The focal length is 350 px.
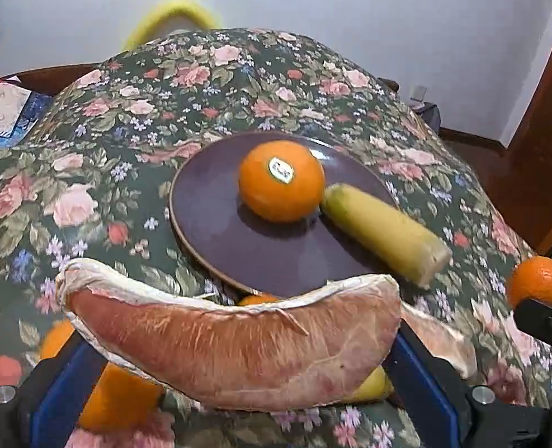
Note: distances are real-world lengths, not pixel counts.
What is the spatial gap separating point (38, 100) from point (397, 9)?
150.4cm

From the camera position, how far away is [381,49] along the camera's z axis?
4.814 feet

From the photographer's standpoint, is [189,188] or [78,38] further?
[78,38]

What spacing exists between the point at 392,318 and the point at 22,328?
0.646 feet

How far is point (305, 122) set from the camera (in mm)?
463

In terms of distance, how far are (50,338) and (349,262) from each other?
0.205 meters

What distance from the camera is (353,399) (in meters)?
0.170

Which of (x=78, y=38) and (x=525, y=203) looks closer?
(x=78, y=38)

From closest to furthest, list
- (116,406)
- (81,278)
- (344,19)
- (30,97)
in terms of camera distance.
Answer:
(81,278), (116,406), (30,97), (344,19)

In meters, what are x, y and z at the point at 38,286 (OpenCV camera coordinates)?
(-0.151, 0.040, 0.179)

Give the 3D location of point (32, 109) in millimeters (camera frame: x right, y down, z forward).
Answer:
(-618, -299, 683)

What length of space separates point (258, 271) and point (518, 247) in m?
0.340

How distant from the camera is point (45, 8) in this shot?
3.248 feet

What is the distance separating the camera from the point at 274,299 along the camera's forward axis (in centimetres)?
20.0

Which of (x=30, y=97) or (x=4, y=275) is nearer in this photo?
(x=4, y=275)

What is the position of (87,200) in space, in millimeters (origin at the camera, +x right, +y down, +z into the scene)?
(-150, -19, 245)

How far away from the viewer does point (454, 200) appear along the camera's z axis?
0.354 m

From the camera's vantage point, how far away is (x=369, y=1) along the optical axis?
1274mm

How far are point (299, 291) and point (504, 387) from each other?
0.580 feet

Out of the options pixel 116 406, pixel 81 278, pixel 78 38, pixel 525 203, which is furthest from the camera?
pixel 525 203

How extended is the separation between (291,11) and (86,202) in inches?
54.58

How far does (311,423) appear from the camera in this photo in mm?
163

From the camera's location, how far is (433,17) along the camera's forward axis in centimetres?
134.7
